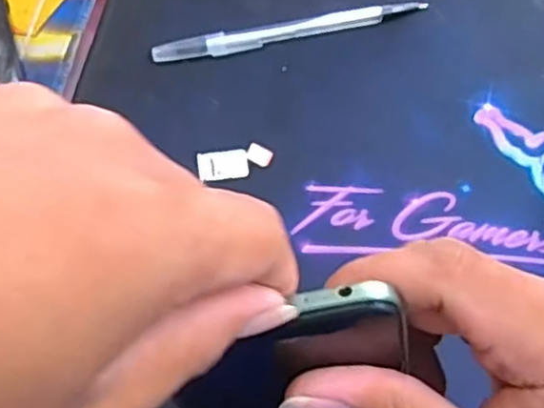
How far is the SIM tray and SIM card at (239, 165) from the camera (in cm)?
36.2
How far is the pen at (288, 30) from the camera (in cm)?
38.3
